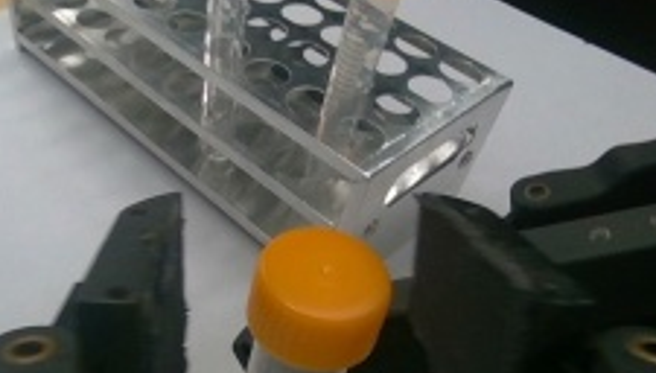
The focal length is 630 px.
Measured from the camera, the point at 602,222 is 0.127 m away.
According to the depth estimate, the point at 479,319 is 0.078 m from the camera.
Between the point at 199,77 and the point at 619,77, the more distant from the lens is the point at 619,77.
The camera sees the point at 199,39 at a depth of 0.259 m.
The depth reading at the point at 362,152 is 0.223 m.
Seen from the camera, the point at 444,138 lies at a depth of 0.251 m.
